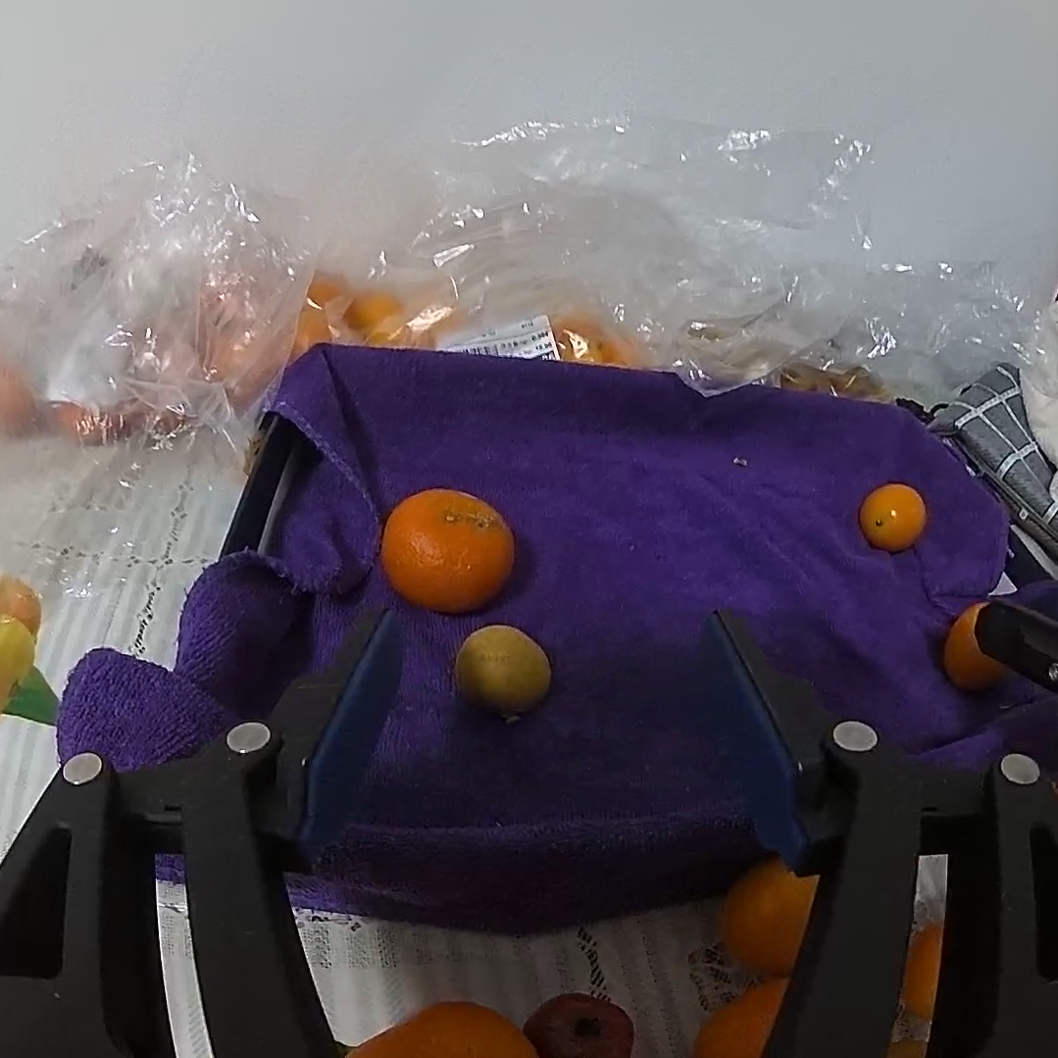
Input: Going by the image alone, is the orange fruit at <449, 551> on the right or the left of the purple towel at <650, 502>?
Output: Left
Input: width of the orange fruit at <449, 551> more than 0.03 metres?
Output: Yes
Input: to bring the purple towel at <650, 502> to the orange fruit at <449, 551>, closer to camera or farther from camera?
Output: Closer
